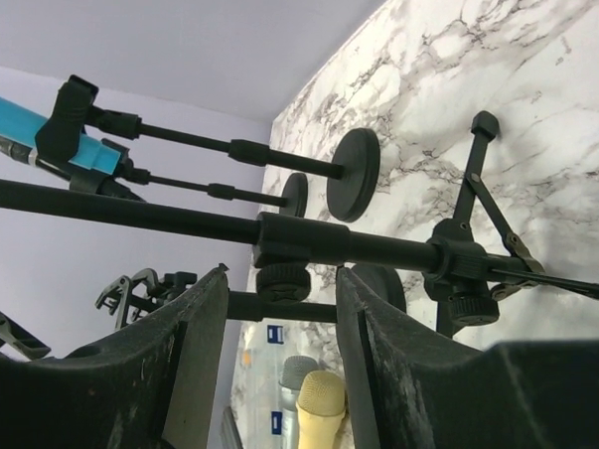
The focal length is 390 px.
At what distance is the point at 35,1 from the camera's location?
0.595m

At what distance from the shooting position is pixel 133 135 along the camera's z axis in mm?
377

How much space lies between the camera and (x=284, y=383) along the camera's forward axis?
1.458 feet

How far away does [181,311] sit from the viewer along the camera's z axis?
0.099 meters

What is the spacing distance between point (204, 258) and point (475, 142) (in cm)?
81.9

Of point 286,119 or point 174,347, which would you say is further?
point 286,119

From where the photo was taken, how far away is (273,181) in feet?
2.836

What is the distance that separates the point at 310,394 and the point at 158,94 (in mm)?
810

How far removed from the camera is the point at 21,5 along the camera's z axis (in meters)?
0.612

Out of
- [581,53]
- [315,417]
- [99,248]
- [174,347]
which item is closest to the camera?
[174,347]

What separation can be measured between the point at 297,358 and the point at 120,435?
41.4 centimetres

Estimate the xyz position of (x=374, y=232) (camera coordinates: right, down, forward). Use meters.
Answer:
(0.076, 0.009, 0.398)

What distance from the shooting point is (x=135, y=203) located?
0.148 meters

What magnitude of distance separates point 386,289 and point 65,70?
884 millimetres

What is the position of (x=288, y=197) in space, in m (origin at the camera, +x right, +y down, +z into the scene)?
(-0.019, -0.046, 0.661)

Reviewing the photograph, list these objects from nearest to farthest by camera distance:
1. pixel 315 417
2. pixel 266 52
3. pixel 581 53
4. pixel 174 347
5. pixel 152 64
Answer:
1. pixel 174 347
2. pixel 581 53
3. pixel 315 417
4. pixel 266 52
5. pixel 152 64

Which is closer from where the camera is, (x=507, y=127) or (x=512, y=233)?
(x=512, y=233)

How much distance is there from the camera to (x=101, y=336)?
35.71 inches

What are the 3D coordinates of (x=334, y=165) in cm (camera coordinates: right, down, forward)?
(3.9, -6.7, 44.5)

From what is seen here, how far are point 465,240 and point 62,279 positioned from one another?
940mm

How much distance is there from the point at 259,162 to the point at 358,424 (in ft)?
1.134

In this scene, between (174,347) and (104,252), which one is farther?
(104,252)

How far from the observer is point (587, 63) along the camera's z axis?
8.07 inches
